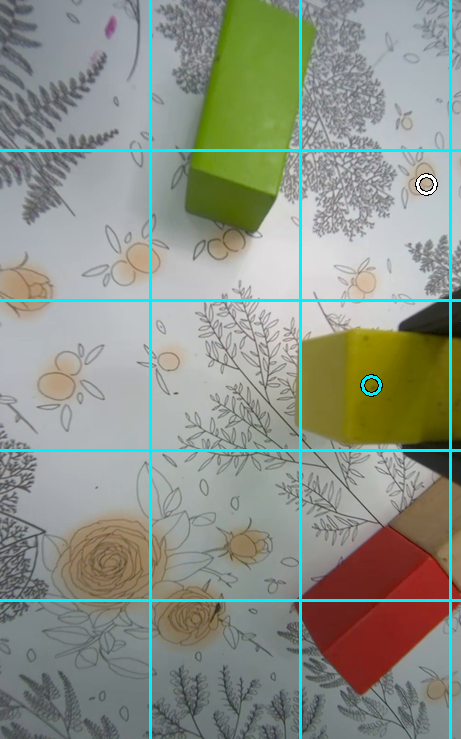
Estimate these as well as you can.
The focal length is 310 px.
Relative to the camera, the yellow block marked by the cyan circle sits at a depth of 7 centimetres.
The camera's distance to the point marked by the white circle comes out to 16 centimetres.
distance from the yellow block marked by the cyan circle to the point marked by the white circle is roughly 14 centimetres
